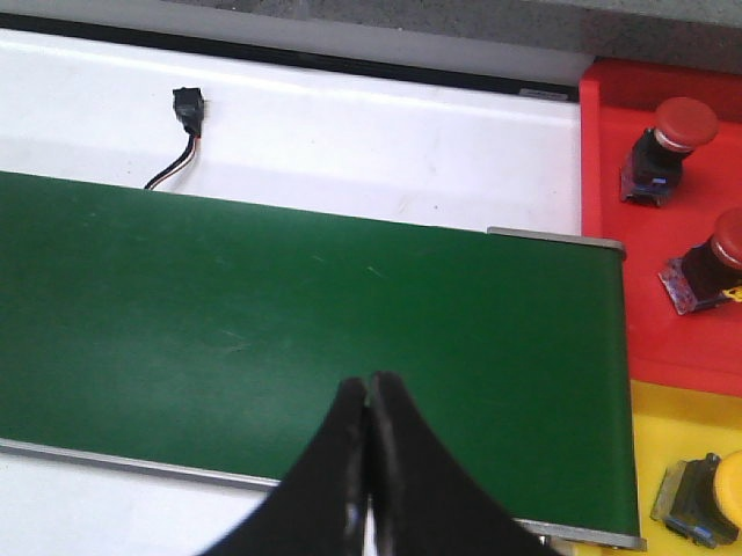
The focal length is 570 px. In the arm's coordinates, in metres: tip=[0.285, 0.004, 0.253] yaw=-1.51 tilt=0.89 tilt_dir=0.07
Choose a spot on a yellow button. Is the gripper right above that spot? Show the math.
Yellow button: at (727, 481)
Where the gripper would land: (383, 522)
Gap right in the image ≈ 0.157 m
Gap up in the image ≈ 0.015 m
Image right, in the arm's axes = (cos(yaw), sin(yaw)) = (cos(-1.51), sin(-1.51)) = (0.061, -0.998)
Image up, in the arm's axes = (-sin(yaw), cos(yaw)) = (0.998, 0.061)
Move = gap right * image right + gap up * image up = 0.157 * (0.061, -0.998) + 0.015 * (0.998, 0.061) = (0.025, -0.156) m
Target = tip + move = (0.285, 0.004) + (0.025, -0.156) = (0.310, -0.152) m
Distance to move = sqrt(0.025^2 + (-0.156)^2) = 0.158 m
Lined up (within 0.02 m)? 0.158 >= 0.02, so no
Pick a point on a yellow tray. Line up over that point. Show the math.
Yellow tray: at (678, 423)
Where the gripper would land: (383, 522)
Gap right in the image ≈ 0.178 m
Gap up in the image ≈ 0.060 m
Image right, in the arm's axes = (cos(yaw), sin(yaw)) = (cos(-1.51), sin(-1.51)) = (0.061, -0.998)
Image up, in the arm's axes = (-sin(yaw), cos(yaw)) = (0.998, 0.061)
Move = gap right * image right + gap up * image up = 0.178 * (0.061, -0.998) + 0.060 * (0.998, 0.061) = (0.071, -0.174) m
Target = tip + move = (0.285, 0.004) + (0.071, -0.174) = (0.356, -0.170) m
Distance to move = sqrt(0.071^2 + (-0.174)^2) = 0.188 m
Lined up before moving (within 0.02 m)? 0.188 >= 0.02, so no
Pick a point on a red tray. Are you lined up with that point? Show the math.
Red tray: at (691, 350)
Where the gripper would land: (383, 522)
Gap right in the image ≈ 0.198 m
Gap up in the image ≈ 0.106 m
Image right, in the arm's axes = (cos(yaw), sin(yaw)) = (cos(-1.51), sin(-1.51)) = (0.061, -0.998)
Image up, in the arm's axes = (-sin(yaw), cos(yaw)) = (0.998, 0.061)
Move = gap right * image right + gap up * image up = 0.198 * (0.061, -0.998) + 0.106 * (0.998, 0.061) = (0.118, -0.191) m
Target = tip + move = (0.285, 0.004) + (0.118, -0.191) = (0.403, -0.187) m
Distance to move = sqrt(0.118^2 + (-0.191)^2) = 0.225 m
Lined up (within 0.02 m)? 0.225 >= 0.02, so no
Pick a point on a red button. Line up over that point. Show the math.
Red button: at (686, 121)
Where the gripper would land: (383, 522)
Gap right in the image ≈ 0.193 m
Gap up in the image ≈ 0.226 m
Image right, in the arm's axes = (cos(yaw), sin(yaw)) = (cos(-1.51), sin(-1.51)) = (0.061, -0.998)
Image up, in the arm's axes = (-sin(yaw), cos(yaw)) = (0.998, 0.061)
Move = gap right * image right + gap up * image up = 0.193 * (0.061, -0.998) + 0.226 * (0.998, 0.061) = (0.237, -0.179) m
Target = tip + move = (0.285, 0.004) + (0.237, -0.179) = (0.522, -0.175) m
Distance to move = sqrt(0.237^2 + (-0.179)^2) = 0.297 m
Lined up before moving (within 0.02 m)? 0.297 >= 0.02, so no
